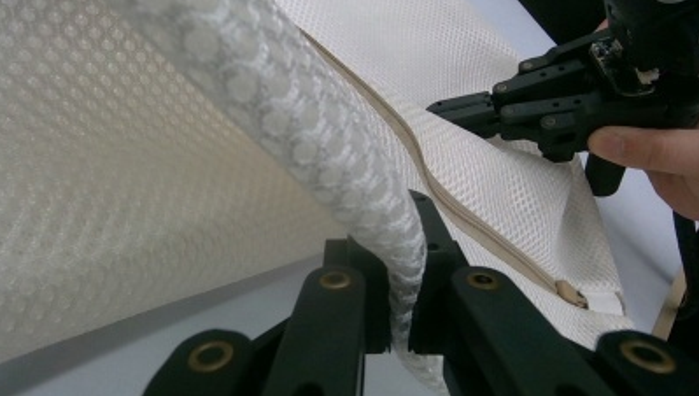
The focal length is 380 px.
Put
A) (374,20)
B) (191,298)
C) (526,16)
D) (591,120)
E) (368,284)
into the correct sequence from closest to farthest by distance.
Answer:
(368,284) → (191,298) → (591,120) → (374,20) → (526,16)

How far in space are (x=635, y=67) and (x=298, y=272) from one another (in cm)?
18.7

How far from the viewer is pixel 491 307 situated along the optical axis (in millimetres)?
64

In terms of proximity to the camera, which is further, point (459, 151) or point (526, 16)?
point (526, 16)

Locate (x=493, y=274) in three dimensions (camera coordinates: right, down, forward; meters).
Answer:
(0.028, 0.015, 0.074)

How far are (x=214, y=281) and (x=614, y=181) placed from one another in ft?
0.849

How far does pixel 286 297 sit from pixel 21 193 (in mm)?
91

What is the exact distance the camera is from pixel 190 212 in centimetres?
12.4

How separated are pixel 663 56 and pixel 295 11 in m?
0.193

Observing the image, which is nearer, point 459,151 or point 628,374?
point 628,374

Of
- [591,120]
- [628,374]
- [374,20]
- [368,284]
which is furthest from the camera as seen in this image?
[374,20]

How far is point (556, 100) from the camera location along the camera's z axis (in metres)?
0.200

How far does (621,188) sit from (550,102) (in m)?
0.202

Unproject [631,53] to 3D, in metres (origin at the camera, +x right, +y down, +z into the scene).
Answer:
(0.133, -0.068, 0.178)

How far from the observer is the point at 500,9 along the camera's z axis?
40.6 centimetres

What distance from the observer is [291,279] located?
160 millimetres

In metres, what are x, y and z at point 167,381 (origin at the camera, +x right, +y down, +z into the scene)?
(-0.025, 0.025, 0.052)

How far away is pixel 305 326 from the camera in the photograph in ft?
0.198

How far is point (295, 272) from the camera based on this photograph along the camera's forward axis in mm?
163

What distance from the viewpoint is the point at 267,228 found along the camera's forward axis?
14.0 cm

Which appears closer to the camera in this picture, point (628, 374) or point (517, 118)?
point (628, 374)

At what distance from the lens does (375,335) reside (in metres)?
0.082

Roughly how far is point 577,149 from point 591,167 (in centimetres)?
6.9
